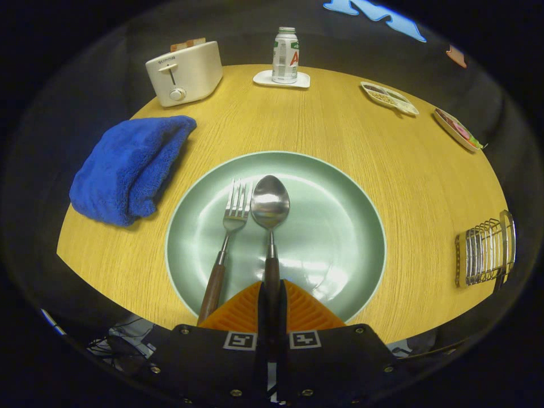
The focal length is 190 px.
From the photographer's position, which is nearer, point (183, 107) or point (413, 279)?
point (413, 279)

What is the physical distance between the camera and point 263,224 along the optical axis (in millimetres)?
167

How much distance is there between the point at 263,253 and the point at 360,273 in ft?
0.295

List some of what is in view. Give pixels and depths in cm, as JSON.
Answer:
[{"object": "green plate", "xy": [343, 226], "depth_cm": 16.7}, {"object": "fork", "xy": [235, 219], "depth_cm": 17.0}, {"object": "spoon", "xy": [270, 212], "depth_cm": 17.0}]

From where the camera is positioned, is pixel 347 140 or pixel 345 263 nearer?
pixel 345 263

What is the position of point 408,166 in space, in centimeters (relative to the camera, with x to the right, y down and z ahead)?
(20.9, -6.9, 22.5)

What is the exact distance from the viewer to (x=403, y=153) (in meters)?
0.239

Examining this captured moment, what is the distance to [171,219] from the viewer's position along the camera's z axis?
0.492 feet

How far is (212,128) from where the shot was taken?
0.250 metres

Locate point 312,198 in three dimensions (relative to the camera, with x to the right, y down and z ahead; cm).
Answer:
(4.0, -0.7, 18.3)

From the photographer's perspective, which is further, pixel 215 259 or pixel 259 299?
pixel 215 259

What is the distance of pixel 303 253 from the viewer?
15.9 cm

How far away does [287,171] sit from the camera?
0.630 ft

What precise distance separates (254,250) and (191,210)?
0.244 ft

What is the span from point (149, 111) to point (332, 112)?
0.381m

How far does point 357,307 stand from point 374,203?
0.435 feet

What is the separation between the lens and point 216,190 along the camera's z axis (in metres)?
0.181

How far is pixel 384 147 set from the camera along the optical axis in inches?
9.56
